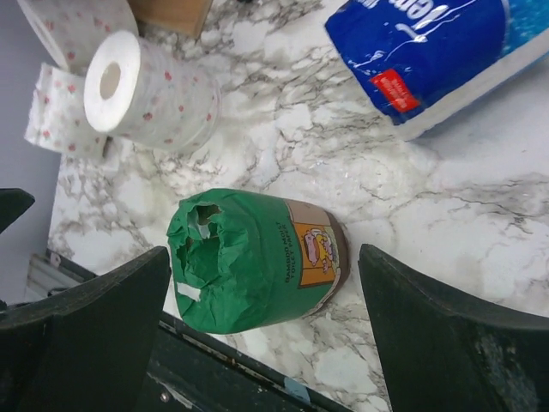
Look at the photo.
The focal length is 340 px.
- If the camera's view of one object were obstructed by the other after lining them up, which would be getting obstructed, the green roll at (260, 259) or the bare white paper towel roll at (149, 98)?
= the bare white paper towel roll
- Were this image turned on its side clockwise, would the green roll at (260, 259) be shown below or above the bare white paper towel roll at (149, 98)?
= below
- A horizontal line sweeps up the photo from the bottom edge. Which of the bare white paper towel roll at (149, 98) or the green roll at (260, 259) does it touch first?
= the green roll
